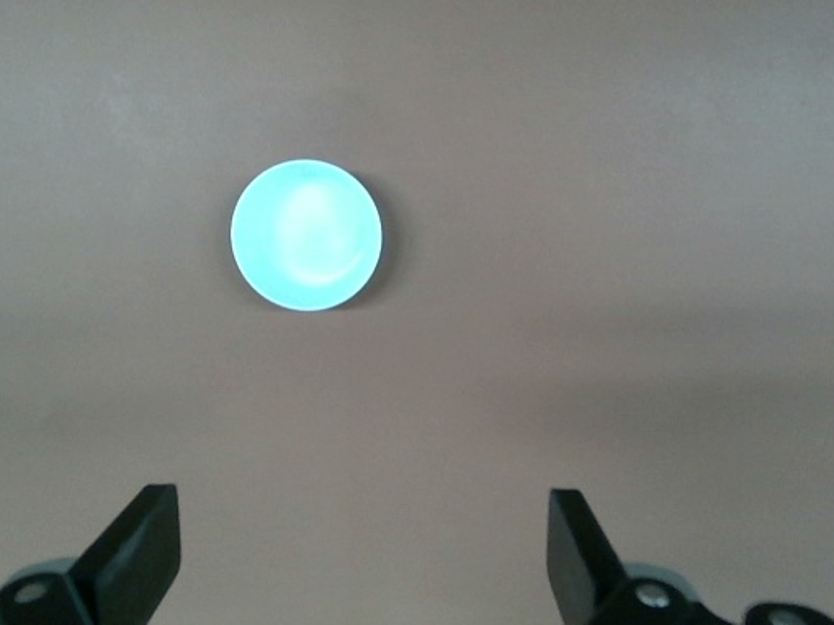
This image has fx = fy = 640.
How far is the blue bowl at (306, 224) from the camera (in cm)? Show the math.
Actual span ≈ 12.1 cm
Edges: (231, 234), (381, 234)
Apparent span = 381 − 231 = 150 px
Distance = focal length × actual span ÷ apparent span = 640 × 12.1 ÷ 150 = 51.6 cm
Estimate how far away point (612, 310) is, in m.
0.548
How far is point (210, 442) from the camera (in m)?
0.569
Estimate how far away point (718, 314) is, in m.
0.547
